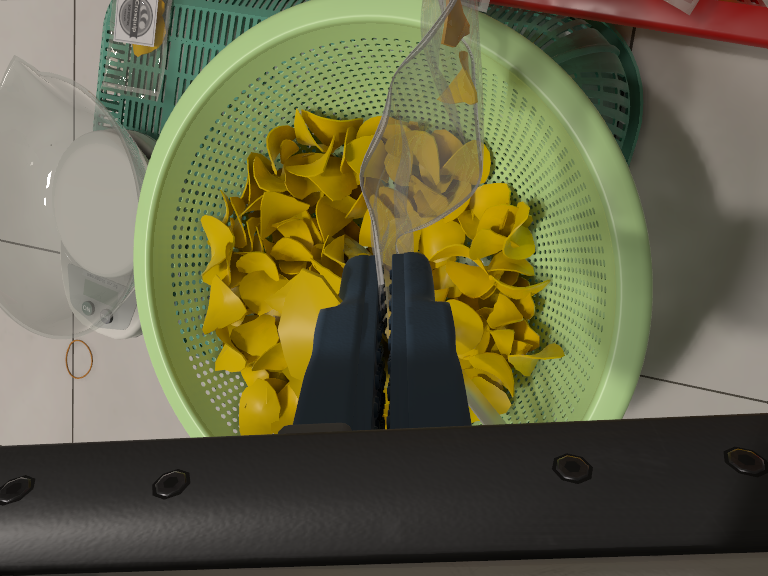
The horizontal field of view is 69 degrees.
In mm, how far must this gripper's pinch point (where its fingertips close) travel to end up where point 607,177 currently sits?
151

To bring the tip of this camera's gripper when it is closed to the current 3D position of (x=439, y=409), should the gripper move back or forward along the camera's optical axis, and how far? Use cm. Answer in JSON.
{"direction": "back", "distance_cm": 6.6}

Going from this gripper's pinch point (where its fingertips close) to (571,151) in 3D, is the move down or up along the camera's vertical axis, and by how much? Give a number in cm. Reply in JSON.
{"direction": "up", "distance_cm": 6.7}

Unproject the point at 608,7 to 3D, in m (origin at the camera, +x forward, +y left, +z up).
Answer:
(0.351, -0.141, 0.177)

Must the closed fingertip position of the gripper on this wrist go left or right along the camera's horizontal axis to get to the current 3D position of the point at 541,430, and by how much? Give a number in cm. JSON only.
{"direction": "right", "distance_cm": 2.0}

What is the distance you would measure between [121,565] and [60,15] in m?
0.767

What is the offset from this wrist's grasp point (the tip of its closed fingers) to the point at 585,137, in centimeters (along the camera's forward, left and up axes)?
(9.9, -9.4, 7.0)

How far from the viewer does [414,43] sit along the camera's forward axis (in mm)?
307

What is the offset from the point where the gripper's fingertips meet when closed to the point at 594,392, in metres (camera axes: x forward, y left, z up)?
(0.117, -0.105, -0.054)

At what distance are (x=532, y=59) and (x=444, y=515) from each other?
0.830 ft

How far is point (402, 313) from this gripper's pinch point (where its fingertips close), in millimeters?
35

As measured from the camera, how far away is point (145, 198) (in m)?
0.373

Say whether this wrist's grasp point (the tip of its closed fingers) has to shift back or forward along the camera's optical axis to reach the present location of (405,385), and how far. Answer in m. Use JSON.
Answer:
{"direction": "back", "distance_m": 0.058}

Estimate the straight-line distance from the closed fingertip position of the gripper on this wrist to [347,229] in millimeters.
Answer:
265

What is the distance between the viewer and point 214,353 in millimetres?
411

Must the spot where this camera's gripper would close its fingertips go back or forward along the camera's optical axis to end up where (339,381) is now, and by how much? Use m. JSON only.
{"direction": "back", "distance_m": 0.057}

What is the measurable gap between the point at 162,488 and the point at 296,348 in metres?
0.075

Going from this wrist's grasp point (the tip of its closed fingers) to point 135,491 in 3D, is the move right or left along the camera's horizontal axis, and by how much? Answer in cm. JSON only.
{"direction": "left", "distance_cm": 3.3}

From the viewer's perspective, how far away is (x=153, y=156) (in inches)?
14.40

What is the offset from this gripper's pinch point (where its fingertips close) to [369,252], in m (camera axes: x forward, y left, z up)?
(0.245, 0.012, 0.025)
